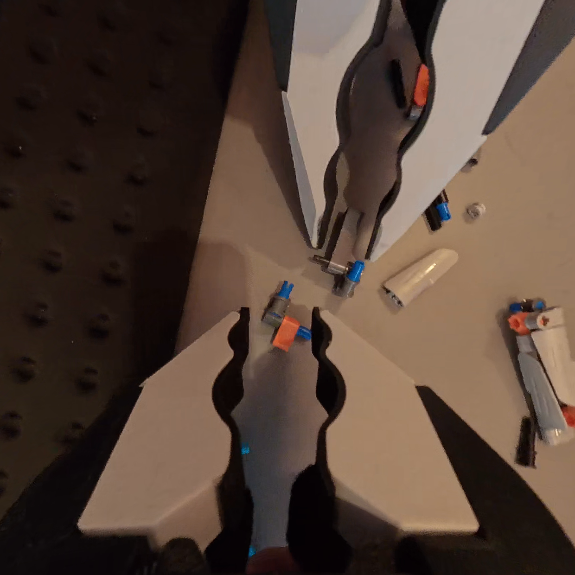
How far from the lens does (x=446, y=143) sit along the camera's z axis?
13.7 centimetres

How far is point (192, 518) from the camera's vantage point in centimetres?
6.0

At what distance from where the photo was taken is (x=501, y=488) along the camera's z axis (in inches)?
2.55

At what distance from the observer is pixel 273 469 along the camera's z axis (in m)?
0.159

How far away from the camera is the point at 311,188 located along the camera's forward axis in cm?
16.0

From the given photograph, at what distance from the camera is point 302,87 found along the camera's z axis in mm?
142

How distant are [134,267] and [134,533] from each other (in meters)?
0.116

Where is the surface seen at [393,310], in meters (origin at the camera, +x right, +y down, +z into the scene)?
(0.052, 0.013, 0.187)

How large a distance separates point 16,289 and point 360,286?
5.82 inches

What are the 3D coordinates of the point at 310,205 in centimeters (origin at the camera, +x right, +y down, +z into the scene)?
(1.0, -3.3, 16.8)

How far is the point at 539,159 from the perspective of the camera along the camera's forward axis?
219 mm

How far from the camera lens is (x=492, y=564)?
0.171 feet

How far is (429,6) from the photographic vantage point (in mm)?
150

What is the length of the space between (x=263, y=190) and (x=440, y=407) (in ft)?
0.458

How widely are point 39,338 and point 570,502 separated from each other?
0.255 m

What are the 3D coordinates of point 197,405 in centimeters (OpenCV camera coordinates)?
(-2.1, 2.8, 8.3)
